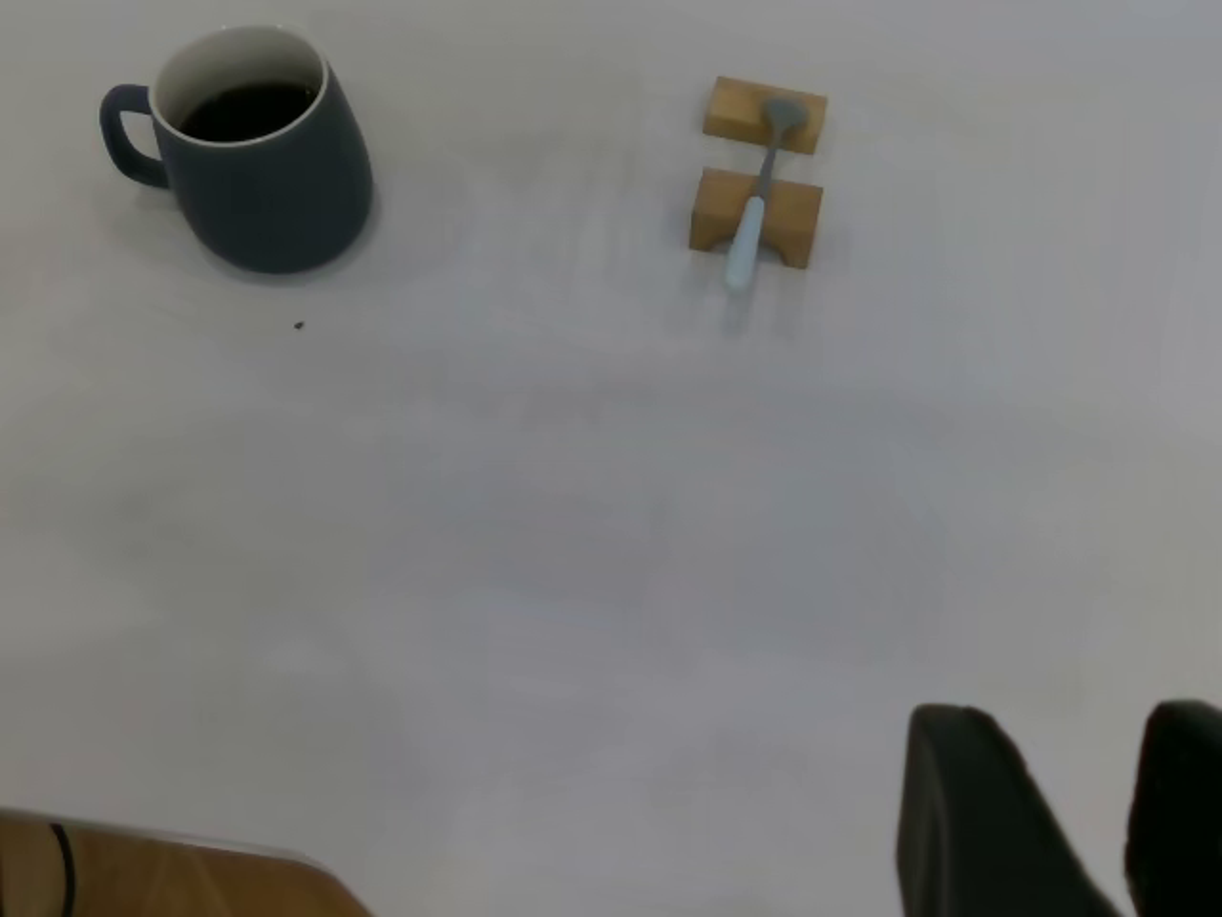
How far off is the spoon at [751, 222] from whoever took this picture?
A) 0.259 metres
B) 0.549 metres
B
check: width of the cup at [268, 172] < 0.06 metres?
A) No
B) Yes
A
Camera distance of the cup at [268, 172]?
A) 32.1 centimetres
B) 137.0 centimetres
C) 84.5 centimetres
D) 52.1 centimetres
D
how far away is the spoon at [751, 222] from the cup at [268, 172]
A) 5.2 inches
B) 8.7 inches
B
